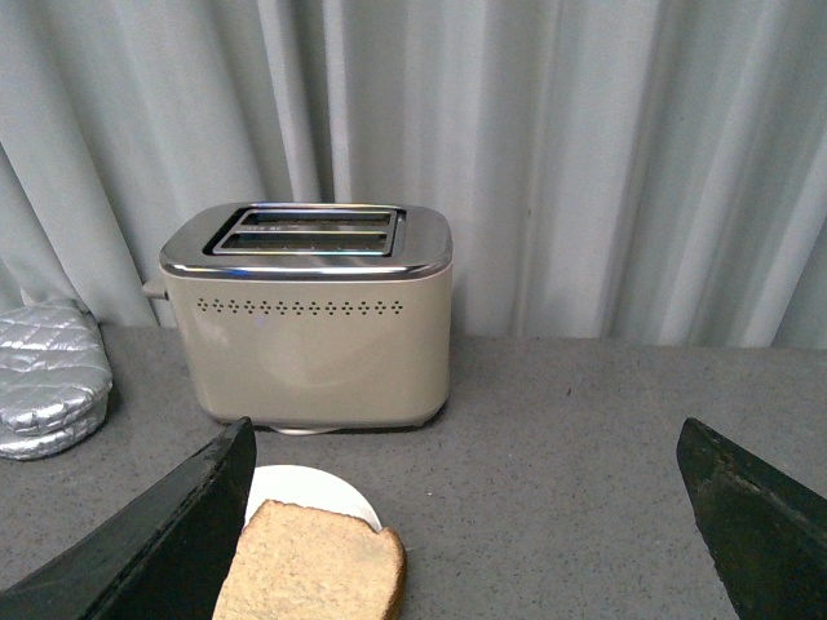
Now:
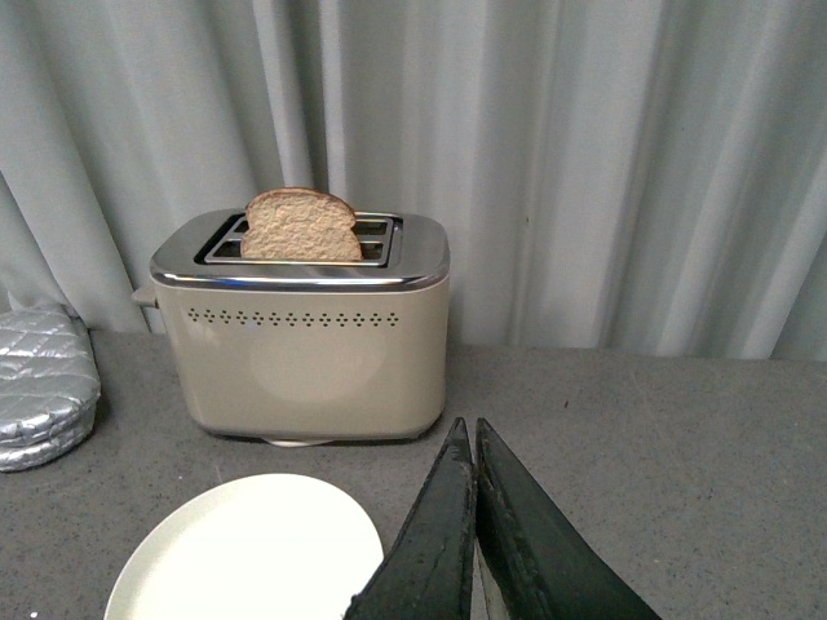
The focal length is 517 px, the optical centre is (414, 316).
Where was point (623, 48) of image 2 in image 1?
[622, 39]
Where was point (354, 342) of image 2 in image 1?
[359, 330]
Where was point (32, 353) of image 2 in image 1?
[45, 346]
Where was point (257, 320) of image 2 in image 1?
[265, 310]
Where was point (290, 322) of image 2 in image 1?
[296, 311]
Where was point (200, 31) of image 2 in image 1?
[206, 28]
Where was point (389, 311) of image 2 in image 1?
[393, 300]
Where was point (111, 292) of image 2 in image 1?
[121, 287]
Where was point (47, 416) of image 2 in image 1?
[61, 406]
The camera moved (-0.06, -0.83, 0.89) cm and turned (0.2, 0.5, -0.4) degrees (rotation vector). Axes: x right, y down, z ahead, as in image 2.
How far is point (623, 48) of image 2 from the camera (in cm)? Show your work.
In image 1: (622, 39)
Lens distortion: small
With the camera's turn undone = (622, 39) rotated by (-0.2, -0.5, 0.4) degrees = (618, 44)
Parallax in x = 618 - 623 = -5 px, too small to triangulate
Estimated depth ~ 47.3 cm
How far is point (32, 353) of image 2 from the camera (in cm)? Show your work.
In image 1: (45, 346)
Lens distortion: small
With the camera's turn undone = (45, 346) rotated by (-0.2, -0.5, 0.4) degrees = (38, 345)
Parallax in y = 345 - 353 = -8 px, too small to triangulate
Estimated depth ~ 56.9 cm
